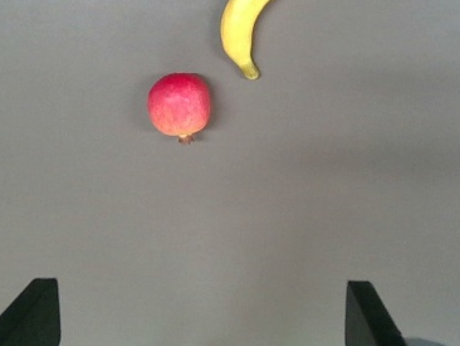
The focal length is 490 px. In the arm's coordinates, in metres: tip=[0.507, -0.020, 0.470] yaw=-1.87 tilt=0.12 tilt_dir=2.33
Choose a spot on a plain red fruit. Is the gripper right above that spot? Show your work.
Plain red fruit: at (180, 103)
Going straight down, the gripper lands at: (246, 98)
Gap right in the picture ≈ -0.076 m
Gap up in the picture ≈ 0.004 m
Picture right, in the arm's axes = (cos(yaw), sin(yaw)) = (cos(-1.87), sin(-1.87)) = (-0.295, -0.956)
Picture up, in the arm's axes = (-sin(yaw), cos(yaw)) = (0.956, -0.295)
Move = gap right × picture right + gap up × picture up = -0.076 × (-0.295, -0.956) + 0.004 × (0.956, -0.295) = (0.026, 0.071) m
Goal = tip + move = (0.507, -0.020) + (0.026, 0.071) = (0.533, 0.051) m
Distance to move = √(0.026² + 0.071²) = 0.076 m
Lined up (within 0.02 m)? 0.076 ≥ 0.02, so no
